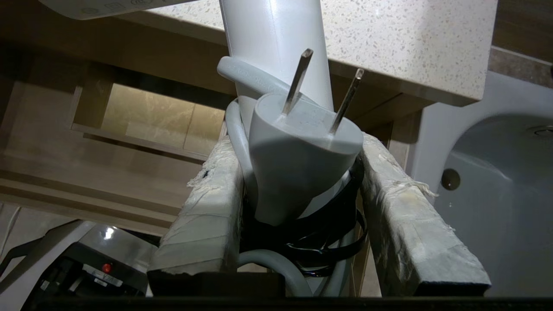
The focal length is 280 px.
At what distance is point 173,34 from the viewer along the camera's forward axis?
427 mm

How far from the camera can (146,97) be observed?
0.98 meters

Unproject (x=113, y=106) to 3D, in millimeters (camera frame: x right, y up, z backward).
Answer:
(-530, 163, -901)

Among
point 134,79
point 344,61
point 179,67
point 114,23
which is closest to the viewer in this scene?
point 344,61

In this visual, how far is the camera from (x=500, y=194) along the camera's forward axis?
0.99 m

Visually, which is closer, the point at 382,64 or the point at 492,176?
the point at 382,64

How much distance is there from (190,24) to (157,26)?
0.182 ft

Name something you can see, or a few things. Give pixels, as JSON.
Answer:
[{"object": "plug", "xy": [302, 146]}]

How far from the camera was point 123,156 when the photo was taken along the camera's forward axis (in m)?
0.87

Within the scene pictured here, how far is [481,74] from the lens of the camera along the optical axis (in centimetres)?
37.5

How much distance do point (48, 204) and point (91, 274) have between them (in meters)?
0.30

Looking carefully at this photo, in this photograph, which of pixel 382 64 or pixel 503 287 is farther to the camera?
pixel 503 287

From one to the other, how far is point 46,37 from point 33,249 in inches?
25.69

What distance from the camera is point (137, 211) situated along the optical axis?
76.0cm

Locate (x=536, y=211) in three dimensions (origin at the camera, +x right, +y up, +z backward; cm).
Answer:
(87.2, -18.2, -93.0)

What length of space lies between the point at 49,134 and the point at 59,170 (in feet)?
0.38

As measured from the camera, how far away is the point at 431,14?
37.8cm

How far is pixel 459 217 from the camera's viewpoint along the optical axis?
98.2 centimetres
